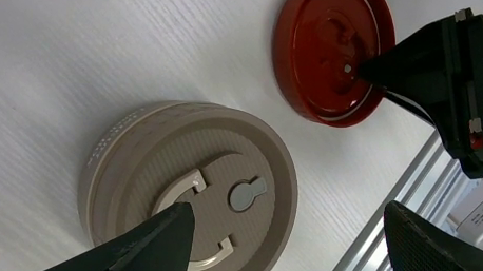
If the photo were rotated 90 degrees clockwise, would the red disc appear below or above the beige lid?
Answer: below
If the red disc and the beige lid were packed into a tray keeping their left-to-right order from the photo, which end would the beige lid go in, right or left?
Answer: left
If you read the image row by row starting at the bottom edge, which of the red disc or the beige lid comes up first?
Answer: the beige lid
